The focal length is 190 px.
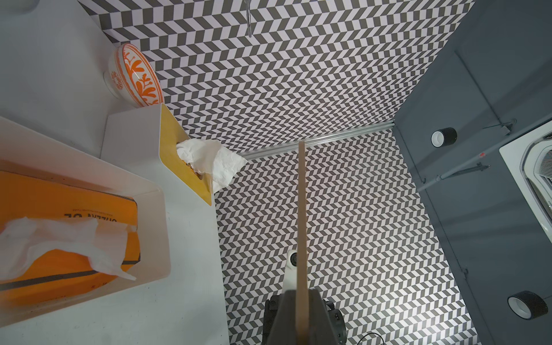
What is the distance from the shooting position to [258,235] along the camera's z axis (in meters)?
0.863

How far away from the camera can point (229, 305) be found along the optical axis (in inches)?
30.26

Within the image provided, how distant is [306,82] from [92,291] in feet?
2.231

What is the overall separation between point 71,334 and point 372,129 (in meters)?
1.177

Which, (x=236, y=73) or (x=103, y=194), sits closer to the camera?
(x=103, y=194)

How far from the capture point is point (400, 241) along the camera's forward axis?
0.886 metres

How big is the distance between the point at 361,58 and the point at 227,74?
428 millimetres

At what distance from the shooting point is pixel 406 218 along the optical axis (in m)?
0.924

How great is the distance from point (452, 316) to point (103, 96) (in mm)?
1301

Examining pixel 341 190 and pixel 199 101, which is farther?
pixel 341 190

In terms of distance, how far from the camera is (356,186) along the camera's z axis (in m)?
0.951

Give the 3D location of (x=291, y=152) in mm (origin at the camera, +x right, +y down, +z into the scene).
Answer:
(-6, -159, 990)

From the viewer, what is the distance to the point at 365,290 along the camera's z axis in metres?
0.807

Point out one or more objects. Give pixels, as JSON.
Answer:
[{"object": "orange pack", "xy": [74, 205]}, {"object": "tissue paper", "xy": [59, 245]}]

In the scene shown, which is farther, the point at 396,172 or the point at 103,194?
the point at 396,172

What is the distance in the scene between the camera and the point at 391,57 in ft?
2.181

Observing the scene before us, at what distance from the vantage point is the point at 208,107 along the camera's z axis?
626mm

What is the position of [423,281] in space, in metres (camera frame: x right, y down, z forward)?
(0.565, 0.388, 0.839)
